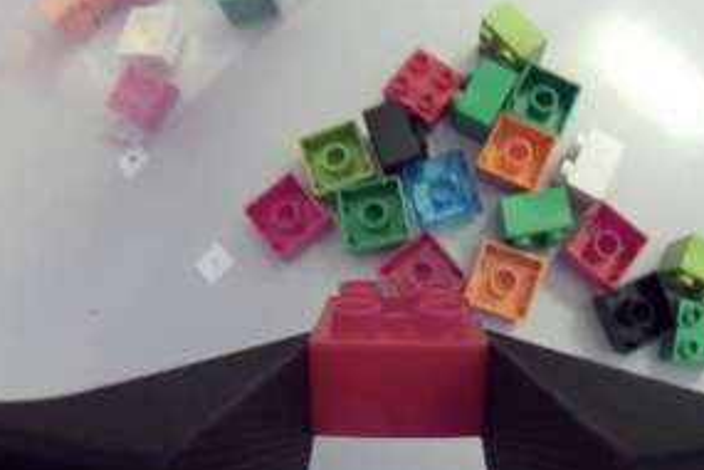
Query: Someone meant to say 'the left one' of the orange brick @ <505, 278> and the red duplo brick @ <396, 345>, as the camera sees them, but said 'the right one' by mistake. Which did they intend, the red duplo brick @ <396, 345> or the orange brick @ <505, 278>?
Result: the red duplo brick
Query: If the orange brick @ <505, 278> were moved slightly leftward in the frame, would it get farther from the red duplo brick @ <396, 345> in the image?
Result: no
